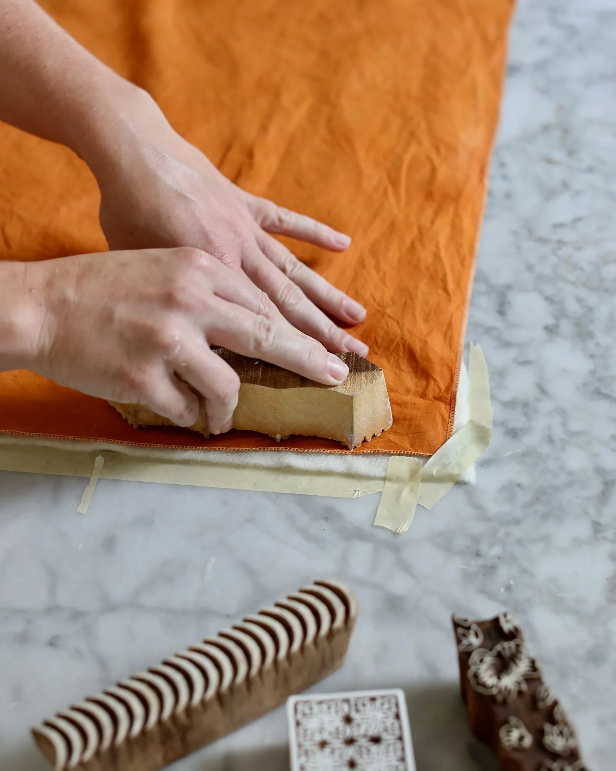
- The comb-shaped wooden stamp at (295,403) — how long is it? In mm, please.
- about 145mm
